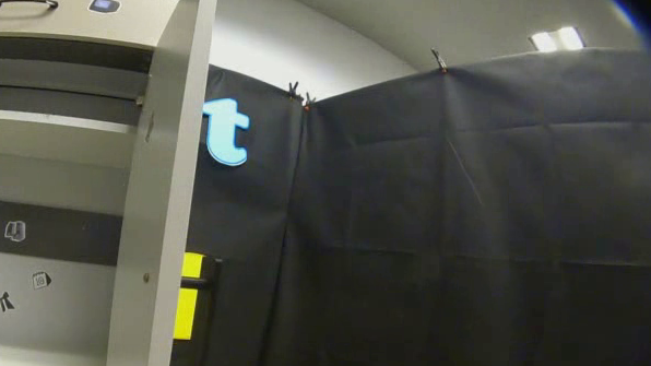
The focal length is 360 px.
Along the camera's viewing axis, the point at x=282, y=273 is 123.8 cm out.
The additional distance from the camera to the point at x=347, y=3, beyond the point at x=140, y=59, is 214.4 cm.
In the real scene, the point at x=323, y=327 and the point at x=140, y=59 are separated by 97.8 cm, point to point.
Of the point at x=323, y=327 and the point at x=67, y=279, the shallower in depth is the point at x=67, y=279.
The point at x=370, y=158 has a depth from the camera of 119.5 cm.
